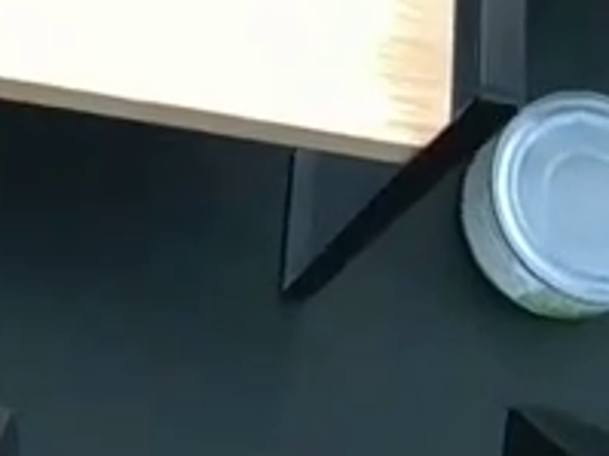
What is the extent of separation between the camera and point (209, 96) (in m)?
0.24

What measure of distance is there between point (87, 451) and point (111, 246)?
79mm

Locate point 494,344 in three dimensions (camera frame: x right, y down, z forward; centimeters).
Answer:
(7.4, 4.7, 41.0)

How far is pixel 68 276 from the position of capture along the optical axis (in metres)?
0.37

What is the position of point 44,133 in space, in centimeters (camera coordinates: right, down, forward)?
(-10.3, -3.7, 38.2)

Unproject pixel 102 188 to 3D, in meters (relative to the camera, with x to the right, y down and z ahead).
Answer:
(-0.080, -0.015, 0.382)

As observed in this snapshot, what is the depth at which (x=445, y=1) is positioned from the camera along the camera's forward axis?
27.0cm

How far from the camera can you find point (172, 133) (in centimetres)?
39.7

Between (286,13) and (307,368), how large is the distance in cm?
16.8

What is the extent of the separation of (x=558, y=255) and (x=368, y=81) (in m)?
0.17

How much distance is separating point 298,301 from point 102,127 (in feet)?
0.34

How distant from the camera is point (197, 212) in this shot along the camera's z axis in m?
0.39

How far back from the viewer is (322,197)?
16.01 inches

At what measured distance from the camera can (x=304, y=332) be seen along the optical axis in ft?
1.27

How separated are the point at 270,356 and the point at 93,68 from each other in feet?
0.57

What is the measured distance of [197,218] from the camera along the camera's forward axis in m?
0.39

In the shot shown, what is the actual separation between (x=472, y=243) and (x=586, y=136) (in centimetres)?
6.1

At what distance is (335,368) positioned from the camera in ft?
1.27
